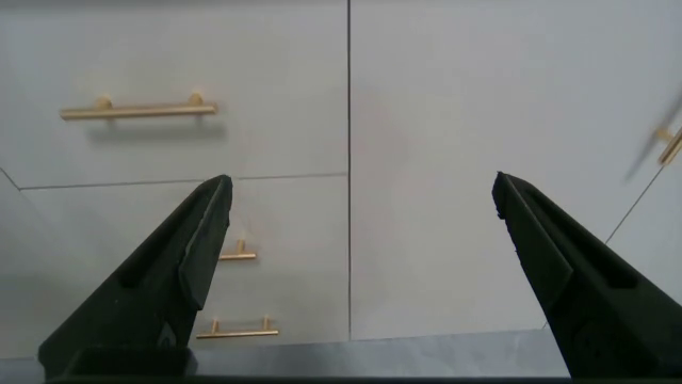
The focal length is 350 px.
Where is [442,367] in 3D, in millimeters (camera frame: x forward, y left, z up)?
(761, -226, -384)

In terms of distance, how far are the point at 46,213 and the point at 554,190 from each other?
2.170 feet

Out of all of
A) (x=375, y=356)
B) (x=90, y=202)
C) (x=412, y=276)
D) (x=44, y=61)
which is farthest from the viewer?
(x=375, y=356)

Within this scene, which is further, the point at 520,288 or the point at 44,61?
the point at 520,288

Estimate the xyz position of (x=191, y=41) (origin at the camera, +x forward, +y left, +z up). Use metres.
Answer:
(0.309, 0.132, 0.134)

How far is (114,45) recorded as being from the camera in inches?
12.12

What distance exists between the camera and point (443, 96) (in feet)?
1.175

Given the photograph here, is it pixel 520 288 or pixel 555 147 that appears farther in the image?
pixel 520 288

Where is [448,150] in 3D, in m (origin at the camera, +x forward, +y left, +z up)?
(0.407, -0.126, 0.048)

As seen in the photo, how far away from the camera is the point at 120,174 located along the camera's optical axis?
40.8 centimetres

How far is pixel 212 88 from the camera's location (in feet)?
1.119

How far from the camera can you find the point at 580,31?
12.35 inches

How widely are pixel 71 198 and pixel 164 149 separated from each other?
0.505ft

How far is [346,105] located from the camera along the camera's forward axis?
1.185 ft

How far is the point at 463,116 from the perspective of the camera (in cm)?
37.5

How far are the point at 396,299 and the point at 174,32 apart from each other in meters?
0.534

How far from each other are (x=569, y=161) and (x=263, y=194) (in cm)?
37.9

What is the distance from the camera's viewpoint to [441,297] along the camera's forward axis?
64.0 centimetres

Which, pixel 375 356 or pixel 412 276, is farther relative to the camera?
pixel 375 356

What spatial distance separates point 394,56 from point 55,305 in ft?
2.277

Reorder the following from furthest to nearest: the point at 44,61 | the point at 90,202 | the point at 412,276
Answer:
the point at 412,276, the point at 90,202, the point at 44,61

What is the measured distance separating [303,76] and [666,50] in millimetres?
347

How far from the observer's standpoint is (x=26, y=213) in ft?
1.455
